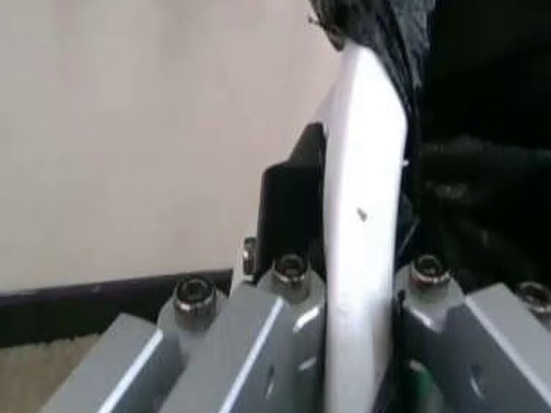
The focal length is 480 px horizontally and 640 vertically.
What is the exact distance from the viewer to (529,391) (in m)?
0.064

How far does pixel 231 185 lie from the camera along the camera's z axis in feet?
1.660

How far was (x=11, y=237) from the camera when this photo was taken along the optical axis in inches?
17.24

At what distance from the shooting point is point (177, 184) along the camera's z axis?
478mm

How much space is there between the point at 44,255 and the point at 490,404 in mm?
465

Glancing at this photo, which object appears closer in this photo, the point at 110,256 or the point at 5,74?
the point at 5,74

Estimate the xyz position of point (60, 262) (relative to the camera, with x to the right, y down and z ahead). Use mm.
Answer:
(-209, 40, 475)

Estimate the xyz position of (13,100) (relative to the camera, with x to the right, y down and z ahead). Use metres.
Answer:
(-0.205, -0.063, 0.375)

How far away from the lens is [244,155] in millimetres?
491

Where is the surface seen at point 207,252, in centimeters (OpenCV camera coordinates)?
(-7.5, 3.7, 54.4)

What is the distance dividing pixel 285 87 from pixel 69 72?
195 millimetres

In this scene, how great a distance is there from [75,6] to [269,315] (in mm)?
340

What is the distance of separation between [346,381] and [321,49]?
0.396m

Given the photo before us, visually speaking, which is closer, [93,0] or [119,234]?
[93,0]

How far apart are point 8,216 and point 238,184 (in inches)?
8.47

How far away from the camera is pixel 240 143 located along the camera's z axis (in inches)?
18.92

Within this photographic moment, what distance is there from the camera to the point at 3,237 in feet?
1.428

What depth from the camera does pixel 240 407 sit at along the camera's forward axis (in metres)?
0.069

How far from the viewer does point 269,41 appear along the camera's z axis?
433 millimetres

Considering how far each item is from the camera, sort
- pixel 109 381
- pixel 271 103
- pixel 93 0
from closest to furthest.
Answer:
1. pixel 109 381
2. pixel 93 0
3. pixel 271 103

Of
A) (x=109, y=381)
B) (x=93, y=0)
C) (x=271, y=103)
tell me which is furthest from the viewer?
(x=271, y=103)

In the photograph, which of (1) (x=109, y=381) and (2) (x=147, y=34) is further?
(2) (x=147, y=34)

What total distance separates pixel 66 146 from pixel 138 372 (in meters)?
0.376
